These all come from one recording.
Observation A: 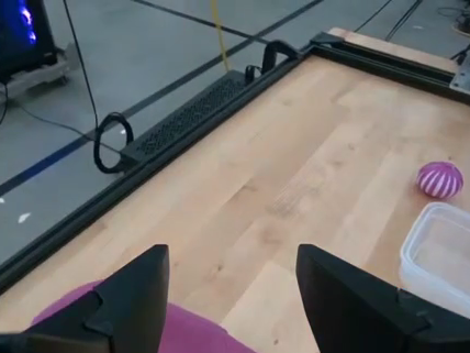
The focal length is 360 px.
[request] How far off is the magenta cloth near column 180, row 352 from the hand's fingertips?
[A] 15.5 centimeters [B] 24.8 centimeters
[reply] B
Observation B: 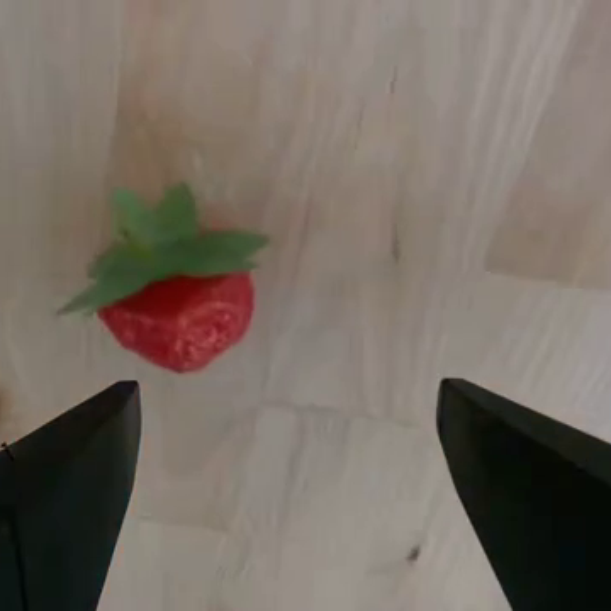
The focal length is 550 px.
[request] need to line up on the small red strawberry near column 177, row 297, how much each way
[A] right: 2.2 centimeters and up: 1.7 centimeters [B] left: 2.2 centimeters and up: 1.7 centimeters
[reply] B
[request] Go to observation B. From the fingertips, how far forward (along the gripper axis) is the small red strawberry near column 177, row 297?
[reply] 1.4 centimeters
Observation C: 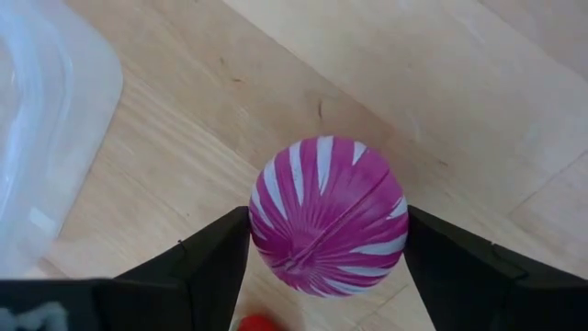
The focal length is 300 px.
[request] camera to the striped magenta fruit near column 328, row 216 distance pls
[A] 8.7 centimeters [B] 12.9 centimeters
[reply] A
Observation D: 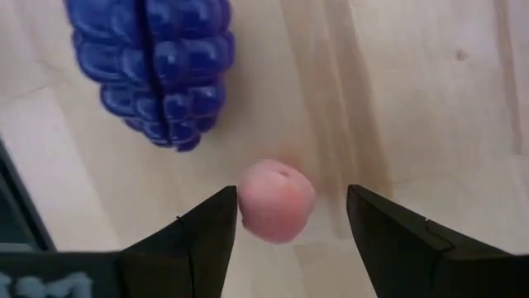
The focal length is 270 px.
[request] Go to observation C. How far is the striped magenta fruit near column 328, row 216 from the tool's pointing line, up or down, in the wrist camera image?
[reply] up: 1.2 centimeters
